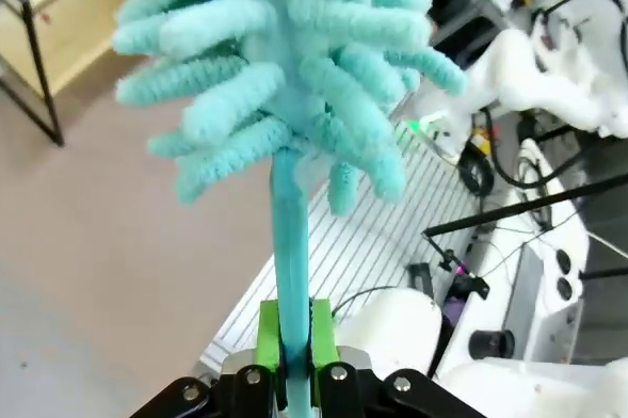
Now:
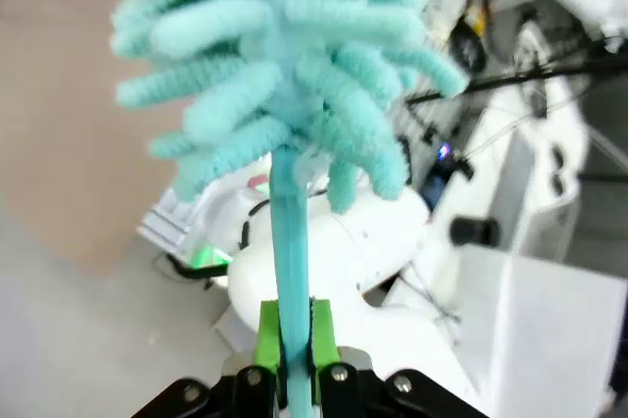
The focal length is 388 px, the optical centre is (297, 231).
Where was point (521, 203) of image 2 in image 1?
[533, 311]
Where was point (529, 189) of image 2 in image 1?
[539, 297]
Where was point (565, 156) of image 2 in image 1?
[571, 261]
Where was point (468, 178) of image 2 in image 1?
[484, 296]
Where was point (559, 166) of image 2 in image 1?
[566, 272]
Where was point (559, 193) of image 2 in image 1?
[566, 297]
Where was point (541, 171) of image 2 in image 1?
[549, 278]
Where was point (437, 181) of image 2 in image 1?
[455, 300]
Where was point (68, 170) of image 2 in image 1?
[139, 296]
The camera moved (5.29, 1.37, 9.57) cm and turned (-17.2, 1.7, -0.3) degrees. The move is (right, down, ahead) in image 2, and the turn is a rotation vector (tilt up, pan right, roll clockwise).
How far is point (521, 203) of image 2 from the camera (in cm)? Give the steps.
Same point in image 1: (533, 311)
Lens distortion: too large to triangulate
Depth by eye: about 98.5 cm
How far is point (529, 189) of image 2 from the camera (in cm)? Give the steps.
Same point in image 1: (539, 297)
Lens distortion: too large to triangulate
Depth by eye: about 101.8 cm
